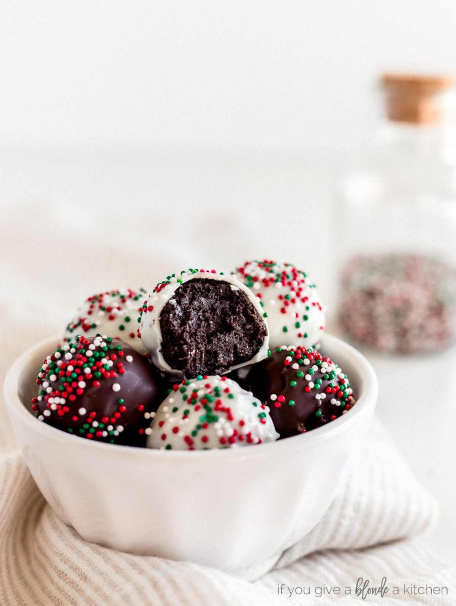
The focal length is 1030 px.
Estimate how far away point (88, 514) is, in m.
0.321
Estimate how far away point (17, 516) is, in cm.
36.0
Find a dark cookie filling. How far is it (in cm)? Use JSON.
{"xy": [209, 328], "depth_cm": 32.8}
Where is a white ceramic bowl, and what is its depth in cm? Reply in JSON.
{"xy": [192, 483], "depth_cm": 29.9}
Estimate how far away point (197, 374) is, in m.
0.328
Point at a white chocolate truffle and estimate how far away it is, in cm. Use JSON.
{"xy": [210, 417], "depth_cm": 30.7}
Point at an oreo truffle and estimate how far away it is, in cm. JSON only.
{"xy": [98, 391], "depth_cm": 31.4}
